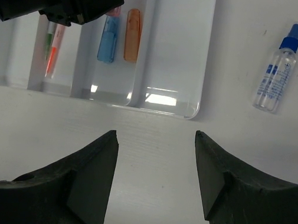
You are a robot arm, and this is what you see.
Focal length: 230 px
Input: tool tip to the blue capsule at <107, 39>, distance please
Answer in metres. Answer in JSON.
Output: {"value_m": 0.269}
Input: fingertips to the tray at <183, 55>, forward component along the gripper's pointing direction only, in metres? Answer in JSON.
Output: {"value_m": 0.214}
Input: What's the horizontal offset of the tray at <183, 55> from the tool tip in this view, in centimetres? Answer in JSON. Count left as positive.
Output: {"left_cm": -3.4}
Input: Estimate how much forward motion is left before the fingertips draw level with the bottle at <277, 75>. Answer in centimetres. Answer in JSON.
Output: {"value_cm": 15.4}
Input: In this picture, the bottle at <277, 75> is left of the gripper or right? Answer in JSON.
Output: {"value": "right"}
